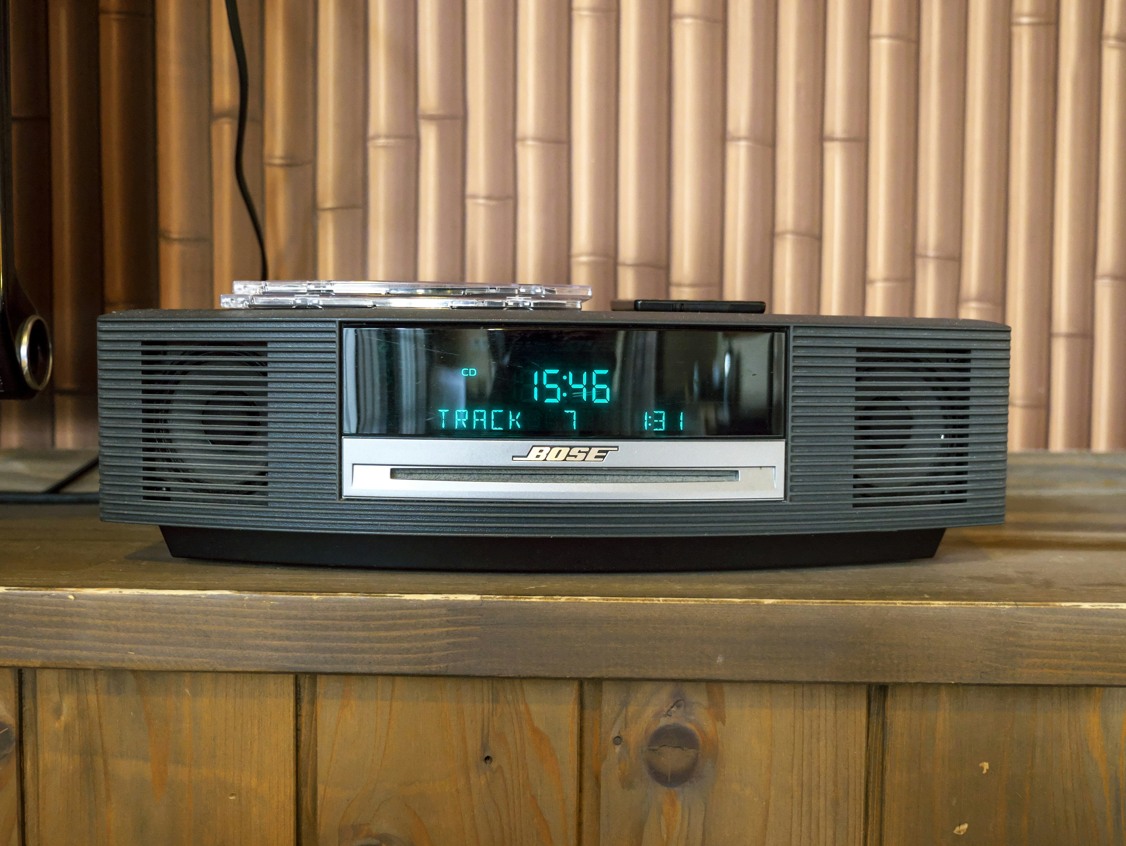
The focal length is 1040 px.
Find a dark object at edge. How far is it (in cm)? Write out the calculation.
Pixel: (693, 305)
Edges: (610, 304), (766, 307)
Size in pixels = √((766 − 610)² + (307 − 304)²) = 156 px
Actual size ≈ 6.3 cm
Depth = focal length × actual size / size in pixels = 1040 × 6.3 / 156 = 42.0 cm
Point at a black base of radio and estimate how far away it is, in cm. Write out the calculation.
Pixel: (555, 549)
Edges: (172, 549), (932, 554)
Size in pixels = √((932 − 172)² + (554 − 549)²) = 760 px
Actual size ≈ 29.9 cm
Depth = focal length × actual size / size in pixels = 1040 × 29.9 / 760 = 40.9 cm
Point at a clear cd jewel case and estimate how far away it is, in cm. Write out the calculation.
Pixel: (402, 295)
Edges: (223, 295), (588, 295)
Size in pixels = 588 − 223 = 365 px
Actual size ≈ 14.6 cm
Depth = focal length × actual size / size in pixels = 1040 × 14.6 / 365 = 41.6 cm
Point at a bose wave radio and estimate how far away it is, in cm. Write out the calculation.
Pixel: (551, 435)
Edges: (105, 435), (1003, 442)
Size in pixels = √((1003 − 105)² + (442 − 435)²) = 898 px
Actual size ≈ 34.8 cm
Depth = focal length × actual size / size in pixels = 1040 × 34.8 / 898 = 40.3 cm
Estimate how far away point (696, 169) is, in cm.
60.2
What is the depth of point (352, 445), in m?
0.397
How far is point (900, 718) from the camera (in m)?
0.371
